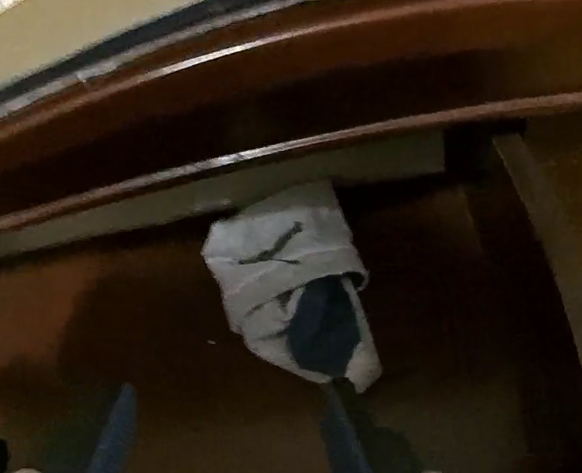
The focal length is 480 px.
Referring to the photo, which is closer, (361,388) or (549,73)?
(549,73)

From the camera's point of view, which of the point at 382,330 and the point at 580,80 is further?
the point at 382,330

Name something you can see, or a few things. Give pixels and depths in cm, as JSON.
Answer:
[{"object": "underwear", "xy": [281, 282], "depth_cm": 21.6}]

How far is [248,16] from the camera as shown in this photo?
121mm

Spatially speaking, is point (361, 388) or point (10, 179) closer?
point (10, 179)

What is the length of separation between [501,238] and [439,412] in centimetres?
7.6

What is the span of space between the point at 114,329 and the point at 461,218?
0.653ft

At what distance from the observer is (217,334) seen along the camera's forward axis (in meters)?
0.236

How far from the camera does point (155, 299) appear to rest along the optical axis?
0.849ft

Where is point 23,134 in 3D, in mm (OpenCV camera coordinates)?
(-83, -34, 131)

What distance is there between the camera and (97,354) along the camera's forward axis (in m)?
0.245

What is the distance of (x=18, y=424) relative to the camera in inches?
8.92

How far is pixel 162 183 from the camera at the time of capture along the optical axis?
0.166 meters

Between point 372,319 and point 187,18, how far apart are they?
6.01 inches

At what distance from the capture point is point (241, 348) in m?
0.227

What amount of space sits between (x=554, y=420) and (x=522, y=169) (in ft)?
0.285

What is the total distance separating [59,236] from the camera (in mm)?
294

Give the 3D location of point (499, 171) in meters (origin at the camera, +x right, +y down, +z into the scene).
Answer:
(0.079, -0.025, 0.167)
